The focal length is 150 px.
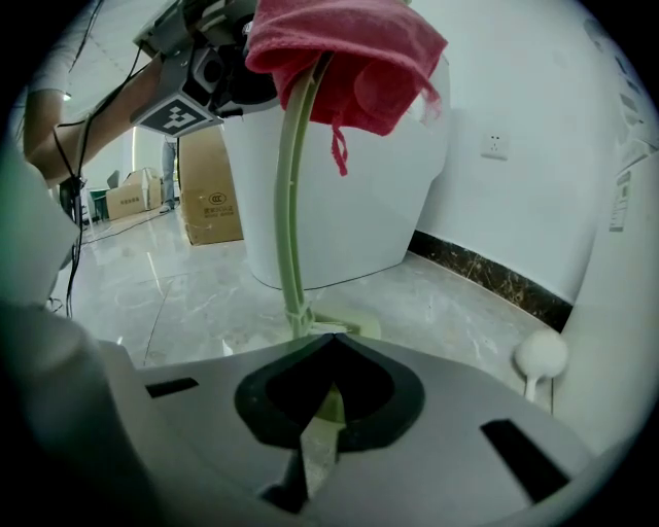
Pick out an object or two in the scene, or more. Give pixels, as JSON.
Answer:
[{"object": "cloth", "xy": [350, 51]}]

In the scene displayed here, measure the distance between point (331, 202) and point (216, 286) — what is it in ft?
1.003

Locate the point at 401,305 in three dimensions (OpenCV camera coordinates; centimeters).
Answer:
(15.2, 10.4, 32.4)

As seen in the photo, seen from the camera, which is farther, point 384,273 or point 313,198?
point 384,273

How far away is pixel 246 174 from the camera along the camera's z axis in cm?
21.0

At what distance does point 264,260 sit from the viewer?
29.1 centimetres

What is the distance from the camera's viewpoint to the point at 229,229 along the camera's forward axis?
1.604ft

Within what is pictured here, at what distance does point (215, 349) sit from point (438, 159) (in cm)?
63.3

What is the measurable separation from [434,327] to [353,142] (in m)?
0.370

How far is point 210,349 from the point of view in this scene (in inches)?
6.71

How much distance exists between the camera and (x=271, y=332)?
0.220 meters

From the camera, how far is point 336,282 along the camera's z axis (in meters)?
0.380

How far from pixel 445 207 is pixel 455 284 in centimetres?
27.5

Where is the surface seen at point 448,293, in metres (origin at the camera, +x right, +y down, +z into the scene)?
(0.319, 0.098, 0.367)

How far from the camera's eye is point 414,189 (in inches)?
13.81

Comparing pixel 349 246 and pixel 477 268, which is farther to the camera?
pixel 477 268

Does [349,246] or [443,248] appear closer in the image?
[349,246]

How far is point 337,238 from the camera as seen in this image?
317 millimetres
